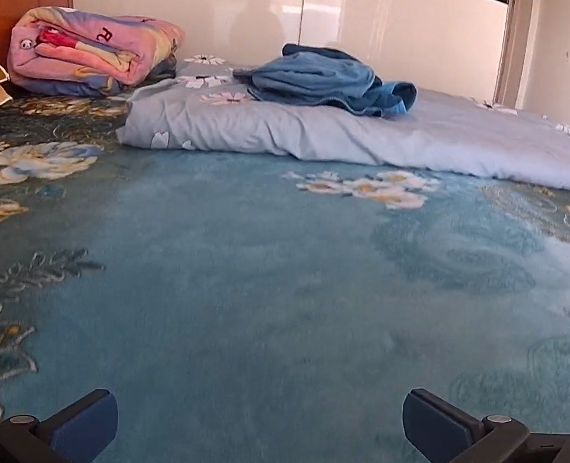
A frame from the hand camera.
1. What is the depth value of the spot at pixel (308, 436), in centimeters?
about 20.5 cm
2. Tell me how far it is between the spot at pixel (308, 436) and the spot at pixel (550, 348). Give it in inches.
about 8.3 in
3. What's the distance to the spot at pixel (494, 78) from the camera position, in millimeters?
about 2022 mm
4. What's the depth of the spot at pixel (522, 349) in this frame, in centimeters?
about 28.6 cm
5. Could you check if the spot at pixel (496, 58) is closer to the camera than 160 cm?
no
